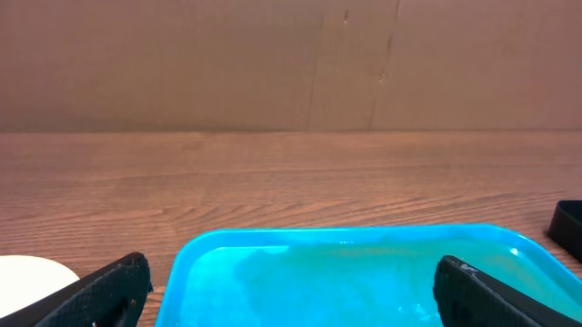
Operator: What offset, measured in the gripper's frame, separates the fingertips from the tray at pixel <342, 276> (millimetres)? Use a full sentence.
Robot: The fingertips will meet the tray at pixel <342, 276> after a gripper-frame move of 52 mm to the right, 166 mm down and 152 mm forward.
